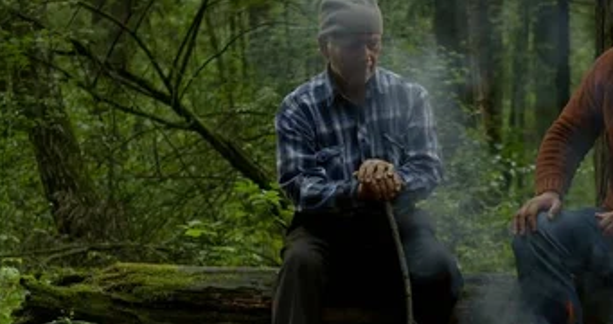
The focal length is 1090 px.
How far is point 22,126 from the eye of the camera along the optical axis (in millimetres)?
10891

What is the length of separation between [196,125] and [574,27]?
49.4 feet

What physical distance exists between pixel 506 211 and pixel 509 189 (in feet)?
8.95

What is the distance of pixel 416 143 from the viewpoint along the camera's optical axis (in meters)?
5.37

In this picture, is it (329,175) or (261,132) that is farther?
(261,132)

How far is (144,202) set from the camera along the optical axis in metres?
10.9

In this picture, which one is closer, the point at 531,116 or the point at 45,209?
the point at 45,209

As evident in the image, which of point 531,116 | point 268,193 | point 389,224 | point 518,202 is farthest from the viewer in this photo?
point 531,116

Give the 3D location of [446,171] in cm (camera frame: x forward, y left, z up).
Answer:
(1120, -144, -10)

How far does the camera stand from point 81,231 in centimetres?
1051

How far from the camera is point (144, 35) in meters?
14.1

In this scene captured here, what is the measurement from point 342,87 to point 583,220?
4.39 ft

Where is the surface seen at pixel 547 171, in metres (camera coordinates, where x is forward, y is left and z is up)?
(5.22, -1.16, -0.05)

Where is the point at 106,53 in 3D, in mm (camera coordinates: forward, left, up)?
(9943, 1777, 968)

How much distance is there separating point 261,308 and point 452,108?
22.7 feet

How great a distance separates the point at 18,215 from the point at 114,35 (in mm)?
2057

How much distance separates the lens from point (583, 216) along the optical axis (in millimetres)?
5008

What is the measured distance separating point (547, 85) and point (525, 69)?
2.04 metres

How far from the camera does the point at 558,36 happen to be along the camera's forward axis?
1592 centimetres

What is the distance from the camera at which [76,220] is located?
34.4 feet

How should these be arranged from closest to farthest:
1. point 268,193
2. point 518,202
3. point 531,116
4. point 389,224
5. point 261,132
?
1. point 389,224
2. point 268,193
3. point 261,132
4. point 518,202
5. point 531,116

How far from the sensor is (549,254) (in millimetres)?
4944

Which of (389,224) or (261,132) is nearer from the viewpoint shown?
(389,224)
